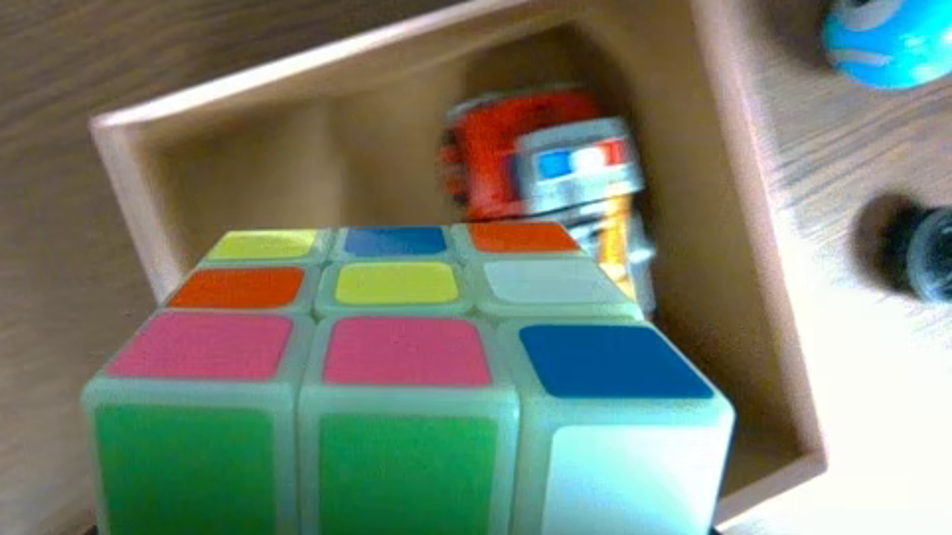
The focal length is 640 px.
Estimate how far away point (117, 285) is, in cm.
26.3
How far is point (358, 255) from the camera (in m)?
0.089
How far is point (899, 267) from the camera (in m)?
0.337
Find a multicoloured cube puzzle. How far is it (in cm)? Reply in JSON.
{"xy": [396, 401], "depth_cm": 5.4}
